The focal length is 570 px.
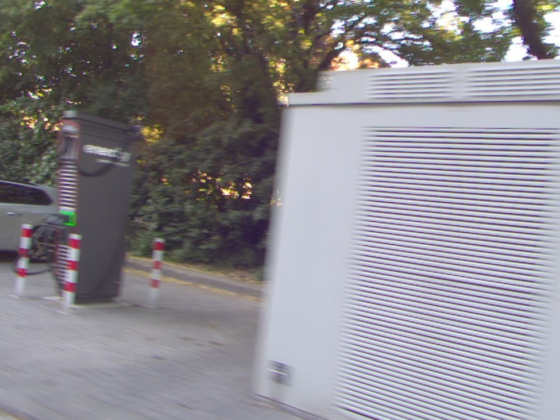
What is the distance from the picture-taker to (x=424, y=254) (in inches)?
143

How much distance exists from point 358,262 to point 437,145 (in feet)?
3.21

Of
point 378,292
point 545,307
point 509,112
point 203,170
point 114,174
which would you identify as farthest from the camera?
point 203,170

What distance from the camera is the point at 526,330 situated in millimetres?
3138

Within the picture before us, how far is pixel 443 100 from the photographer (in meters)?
3.60

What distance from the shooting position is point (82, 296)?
7.71 metres

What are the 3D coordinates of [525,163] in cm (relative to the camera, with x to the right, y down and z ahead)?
(147, -27, 323)

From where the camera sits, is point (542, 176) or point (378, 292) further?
point (378, 292)

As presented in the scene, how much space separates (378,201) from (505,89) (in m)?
1.11

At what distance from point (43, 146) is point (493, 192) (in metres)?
14.7

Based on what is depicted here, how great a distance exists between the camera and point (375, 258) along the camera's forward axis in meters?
3.89

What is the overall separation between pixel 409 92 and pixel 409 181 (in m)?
0.58

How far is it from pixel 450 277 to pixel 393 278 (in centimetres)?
41

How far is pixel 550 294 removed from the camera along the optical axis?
304 cm

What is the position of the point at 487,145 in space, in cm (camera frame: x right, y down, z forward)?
(129, -39, 339)

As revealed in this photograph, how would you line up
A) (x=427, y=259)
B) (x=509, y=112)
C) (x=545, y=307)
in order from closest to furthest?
1. (x=545, y=307)
2. (x=509, y=112)
3. (x=427, y=259)

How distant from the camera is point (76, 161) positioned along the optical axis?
24.6 ft

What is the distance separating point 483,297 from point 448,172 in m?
0.80

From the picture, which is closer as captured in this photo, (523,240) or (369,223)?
(523,240)

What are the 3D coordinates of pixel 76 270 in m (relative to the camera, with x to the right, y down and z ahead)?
(-2.34, 0.69, 7.11)

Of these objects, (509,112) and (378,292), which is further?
(378,292)

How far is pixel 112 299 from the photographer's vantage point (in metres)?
8.02

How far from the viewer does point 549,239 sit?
3.12 m
